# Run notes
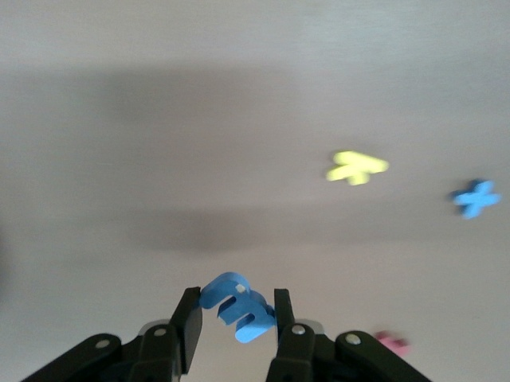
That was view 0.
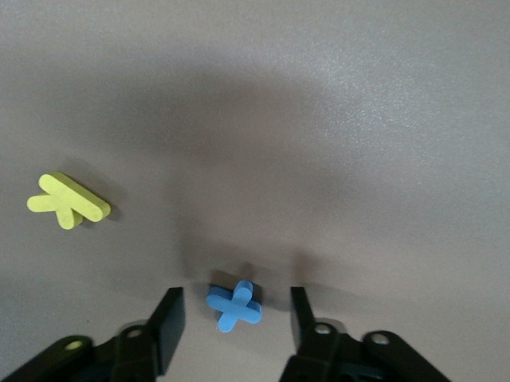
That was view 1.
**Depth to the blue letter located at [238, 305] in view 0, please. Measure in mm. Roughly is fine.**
The distance from the camera to the blue letter located at [238, 305] in view 0 is 153 mm.

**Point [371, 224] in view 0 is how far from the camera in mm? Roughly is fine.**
Point [371, 224] in view 0 lies at roughly 243 mm from the camera.

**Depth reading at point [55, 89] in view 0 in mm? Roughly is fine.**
Measured from the camera, point [55, 89] in view 0 is 199 mm away.

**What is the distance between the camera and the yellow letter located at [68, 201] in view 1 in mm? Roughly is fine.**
The z-distance from the camera to the yellow letter located at [68, 201] in view 1 is 145 mm.

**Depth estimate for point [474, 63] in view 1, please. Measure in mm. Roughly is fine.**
The photo places point [474, 63] in view 1 at a depth of 127 mm.

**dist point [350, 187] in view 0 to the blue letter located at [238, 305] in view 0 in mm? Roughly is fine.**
Taking depth into account, point [350, 187] in view 0 and the blue letter located at [238, 305] in view 0 are 125 mm apart.

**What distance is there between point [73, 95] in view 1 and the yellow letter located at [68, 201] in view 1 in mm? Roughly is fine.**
In the real scene, point [73, 95] in view 1 and the yellow letter located at [68, 201] in view 1 are separated by 50 mm, point to point.

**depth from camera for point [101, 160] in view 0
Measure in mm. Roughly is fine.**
From the lens, point [101, 160] in view 0 is about 218 mm away.

